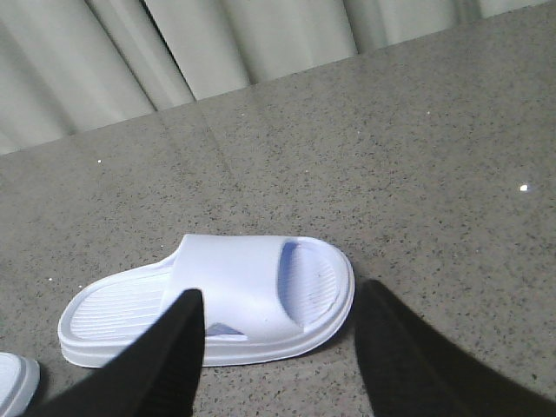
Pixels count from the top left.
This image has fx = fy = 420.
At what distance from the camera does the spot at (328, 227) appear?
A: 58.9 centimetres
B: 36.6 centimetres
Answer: B: 36.6 centimetres
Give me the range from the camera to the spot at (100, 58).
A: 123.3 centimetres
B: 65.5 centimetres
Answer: B: 65.5 centimetres
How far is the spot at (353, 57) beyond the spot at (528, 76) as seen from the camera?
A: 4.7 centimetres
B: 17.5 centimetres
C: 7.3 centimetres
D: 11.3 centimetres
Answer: B: 17.5 centimetres
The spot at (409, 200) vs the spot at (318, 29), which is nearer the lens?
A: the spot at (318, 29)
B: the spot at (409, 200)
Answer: B: the spot at (409, 200)
